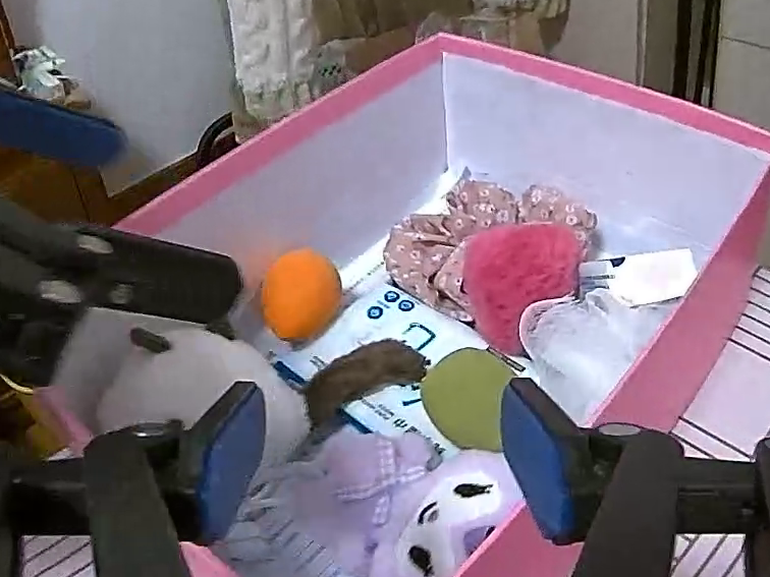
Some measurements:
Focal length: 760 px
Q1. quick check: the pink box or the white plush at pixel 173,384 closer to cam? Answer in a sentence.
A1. The closer one is the white plush.

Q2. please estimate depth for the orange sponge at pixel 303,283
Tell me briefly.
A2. About 0.355 m from the camera.

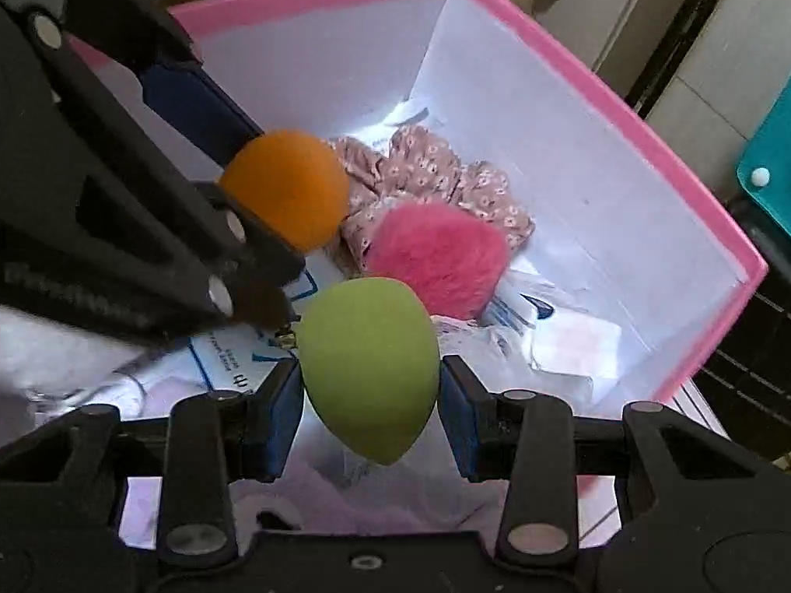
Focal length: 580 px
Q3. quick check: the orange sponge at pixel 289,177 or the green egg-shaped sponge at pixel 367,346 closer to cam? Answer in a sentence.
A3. The closer one is the green egg-shaped sponge.

